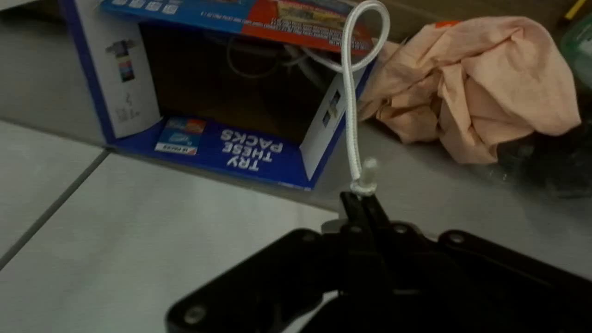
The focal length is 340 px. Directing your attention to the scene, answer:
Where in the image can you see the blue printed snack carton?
[208, 148]

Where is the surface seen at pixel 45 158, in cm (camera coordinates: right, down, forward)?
(-25.6, -1.1, 34.4)

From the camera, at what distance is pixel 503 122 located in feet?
1.33

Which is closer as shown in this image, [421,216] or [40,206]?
[40,206]

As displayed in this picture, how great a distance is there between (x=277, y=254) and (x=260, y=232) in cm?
23.6

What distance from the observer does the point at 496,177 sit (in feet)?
1.69

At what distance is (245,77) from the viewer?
0.52 metres

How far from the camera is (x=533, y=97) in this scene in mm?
379

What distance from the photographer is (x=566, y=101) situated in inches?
14.57

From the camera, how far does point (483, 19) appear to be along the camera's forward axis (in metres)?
0.42

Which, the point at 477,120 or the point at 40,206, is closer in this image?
the point at 40,206

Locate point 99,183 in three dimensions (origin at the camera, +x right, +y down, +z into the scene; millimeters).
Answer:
(-198, 14, 339)

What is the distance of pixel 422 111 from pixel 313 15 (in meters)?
0.23

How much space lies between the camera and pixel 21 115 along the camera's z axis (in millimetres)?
378

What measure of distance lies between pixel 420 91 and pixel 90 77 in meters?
0.39

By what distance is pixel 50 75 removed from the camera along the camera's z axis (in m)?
0.44

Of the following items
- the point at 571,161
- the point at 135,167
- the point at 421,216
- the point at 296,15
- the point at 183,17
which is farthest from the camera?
the point at 571,161

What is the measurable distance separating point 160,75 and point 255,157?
20.6 cm
